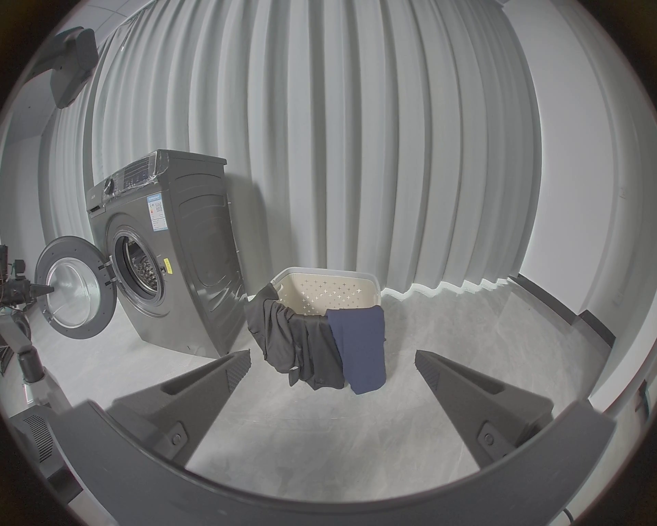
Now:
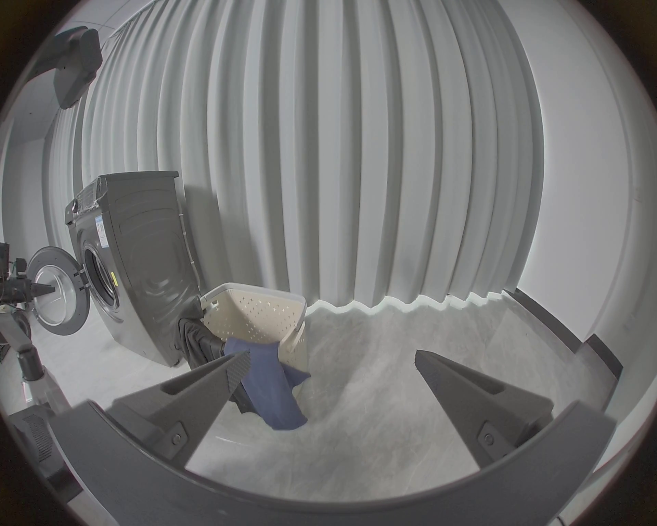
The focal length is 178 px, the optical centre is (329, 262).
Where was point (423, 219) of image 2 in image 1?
[448, 214]
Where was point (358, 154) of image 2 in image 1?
[397, 157]
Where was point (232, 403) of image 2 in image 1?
[300, 386]
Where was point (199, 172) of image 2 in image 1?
[240, 161]
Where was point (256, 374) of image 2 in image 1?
[362, 339]
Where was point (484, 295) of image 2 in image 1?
[493, 281]
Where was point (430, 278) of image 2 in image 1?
[450, 266]
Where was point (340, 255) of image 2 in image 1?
[380, 245]
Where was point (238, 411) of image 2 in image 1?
[309, 392]
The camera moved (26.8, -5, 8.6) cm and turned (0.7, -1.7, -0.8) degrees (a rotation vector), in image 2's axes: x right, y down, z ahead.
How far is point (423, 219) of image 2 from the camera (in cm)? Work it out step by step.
Same point in image 1: (448, 214)
Lens distortion: too large to triangulate
Depth: about 83.5 cm
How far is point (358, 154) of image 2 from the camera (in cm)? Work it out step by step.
Same point in image 1: (397, 157)
Lens distortion: too large to triangulate
Depth: about 76.9 cm
